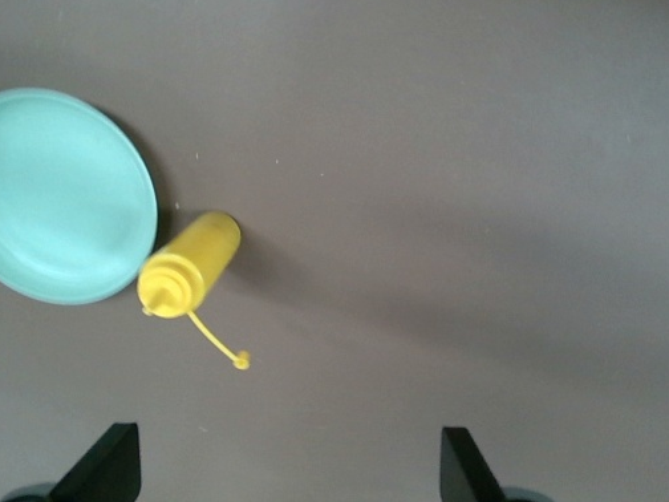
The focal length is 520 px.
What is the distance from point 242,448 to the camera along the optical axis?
577 mm

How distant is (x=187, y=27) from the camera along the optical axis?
43.8 cm

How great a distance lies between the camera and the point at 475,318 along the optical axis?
1.690 feet

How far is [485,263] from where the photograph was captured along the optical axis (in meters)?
0.497

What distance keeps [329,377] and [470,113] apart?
29.8 centimetres

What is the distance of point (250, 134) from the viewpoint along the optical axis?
0.464 meters

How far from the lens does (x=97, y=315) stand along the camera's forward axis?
53.0 cm

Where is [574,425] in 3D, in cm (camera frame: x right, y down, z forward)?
(25.8, 18.8, 55.2)

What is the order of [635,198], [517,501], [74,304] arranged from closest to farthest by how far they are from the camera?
[517,501] < [635,198] < [74,304]

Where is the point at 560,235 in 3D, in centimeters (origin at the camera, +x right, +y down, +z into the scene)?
(21.4, -1.4, 48.6)

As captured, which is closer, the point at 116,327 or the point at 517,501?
the point at 517,501

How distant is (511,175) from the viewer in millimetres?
470

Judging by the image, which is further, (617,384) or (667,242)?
(617,384)

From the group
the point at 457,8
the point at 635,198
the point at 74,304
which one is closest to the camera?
the point at 457,8

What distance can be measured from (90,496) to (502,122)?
42.9 cm

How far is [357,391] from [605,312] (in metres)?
0.263

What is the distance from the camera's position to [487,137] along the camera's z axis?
459 mm

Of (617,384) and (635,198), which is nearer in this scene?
(635,198)

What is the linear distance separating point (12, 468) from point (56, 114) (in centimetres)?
42.6

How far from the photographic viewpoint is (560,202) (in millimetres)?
476

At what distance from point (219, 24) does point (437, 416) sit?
0.442 meters

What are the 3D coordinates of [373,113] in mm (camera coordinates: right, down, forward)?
(35, -122, 455)

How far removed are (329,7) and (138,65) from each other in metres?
0.175
